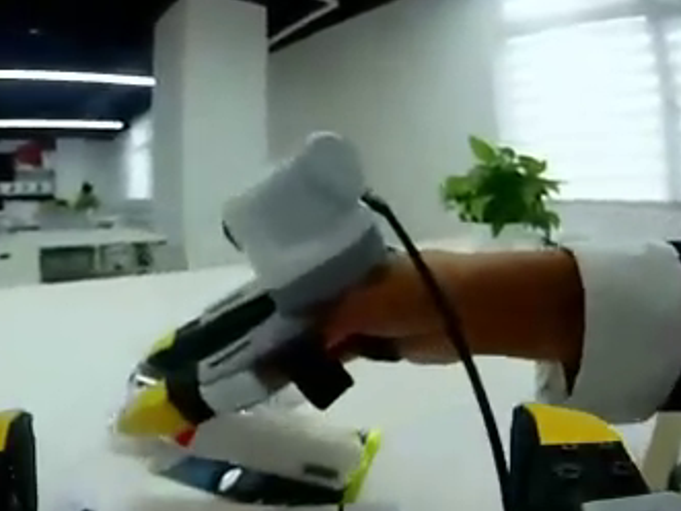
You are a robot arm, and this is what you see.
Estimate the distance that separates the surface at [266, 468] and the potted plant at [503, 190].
About 108.0 cm apart.
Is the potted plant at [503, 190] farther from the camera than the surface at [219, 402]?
Yes
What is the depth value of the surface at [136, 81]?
Estimated at 422.7 cm.
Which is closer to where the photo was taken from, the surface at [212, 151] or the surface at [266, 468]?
Going with the surface at [266, 468].
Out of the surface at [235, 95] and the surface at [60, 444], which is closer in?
The surface at [60, 444] is closer.
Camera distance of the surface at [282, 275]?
Its depth is about 20.9 cm.
